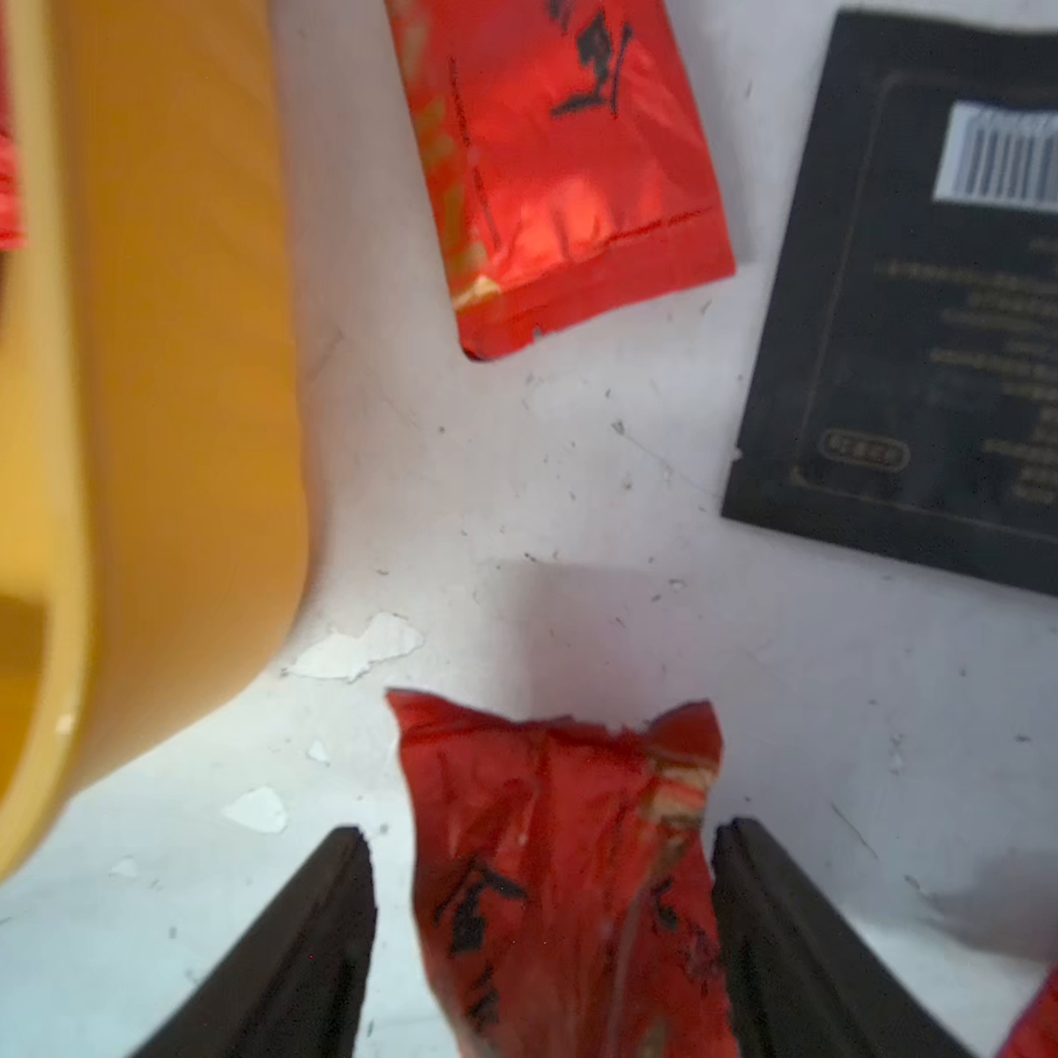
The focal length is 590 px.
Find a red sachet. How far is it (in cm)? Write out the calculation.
Position in the image: (563, 148)
Edges: (427, 182), (699, 122)
Span in the image = sqrt((699 - 427)^2 + (182 - 122)^2) = 279 px
Actual span: about 5.3 cm
Distance from the camera = focal length * actual span / span in the image = 590 * 5.3 / 279 = 11.2 cm
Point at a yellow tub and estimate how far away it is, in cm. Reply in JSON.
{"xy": [5, 553], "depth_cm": 15.7}
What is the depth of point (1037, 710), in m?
0.105
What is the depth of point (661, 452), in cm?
11.9
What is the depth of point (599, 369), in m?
0.122
